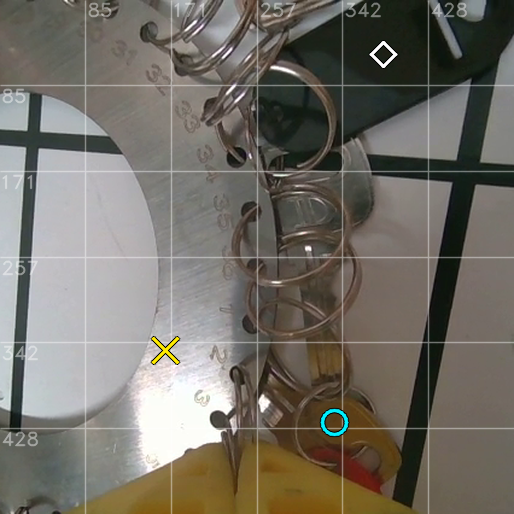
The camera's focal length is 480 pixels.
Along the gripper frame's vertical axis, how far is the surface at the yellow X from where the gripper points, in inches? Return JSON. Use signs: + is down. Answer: {"down_in": -0.4}
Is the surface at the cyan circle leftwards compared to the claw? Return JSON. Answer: {"answer": false}
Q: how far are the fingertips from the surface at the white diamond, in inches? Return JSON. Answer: {"answer_in": 3.3}
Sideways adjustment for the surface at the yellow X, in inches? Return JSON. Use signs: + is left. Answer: {"left_in": 0.6}
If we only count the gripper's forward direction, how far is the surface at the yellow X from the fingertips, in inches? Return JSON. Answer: {"answer_in": 1.0}
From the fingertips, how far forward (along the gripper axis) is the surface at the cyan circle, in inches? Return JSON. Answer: {"answer_in": 0.3}
